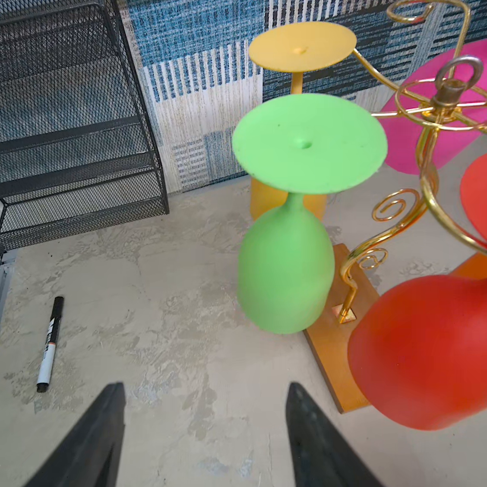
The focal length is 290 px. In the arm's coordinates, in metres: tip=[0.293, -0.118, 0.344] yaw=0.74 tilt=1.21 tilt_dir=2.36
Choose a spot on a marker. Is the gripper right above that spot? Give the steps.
Marker: at (44, 377)
Where the gripper would land: (237, 485)
Gap right in the picture ≈ -0.274 m
Gap up in the picture ≈ 0.121 m
Picture right, in the arm's axes = (cos(yaw), sin(yaw)) = (cos(0.74), sin(0.74)) = (0.738, 0.674)
Picture up, in the arm's axes = (-sin(yaw), cos(yaw)) = (-0.674, 0.738)
Move = gap right × picture right + gap up × picture up = -0.274 × (0.738, 0.674) + 0.121 × (-0.674, 0.738) = (-0.284, -0.095) m
Target = tip + move = (0.293, -0.118) + (-0.284, -0.095) = (0.009, -0.213) m
Length of the move = √((-0.284)² + (-0.095)²) = 0.299 m
Lined up (within 0.02 m)? 0.299 ≥ 0.02, so no
